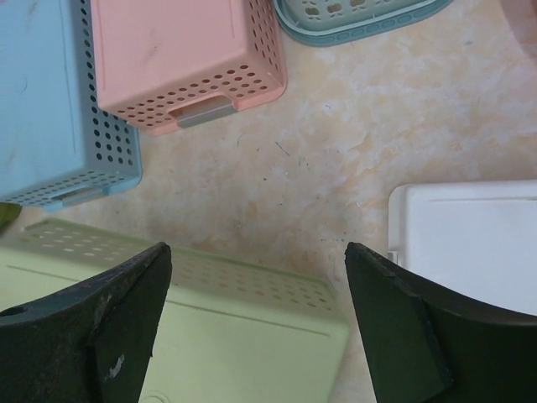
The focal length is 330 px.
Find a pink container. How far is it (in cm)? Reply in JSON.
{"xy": [181, 63], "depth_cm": 32.3}
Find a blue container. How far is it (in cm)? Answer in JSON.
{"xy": [70, 153], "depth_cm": 37.9}
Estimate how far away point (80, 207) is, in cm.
48.5
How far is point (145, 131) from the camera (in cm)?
44.2
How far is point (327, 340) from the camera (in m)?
0.242
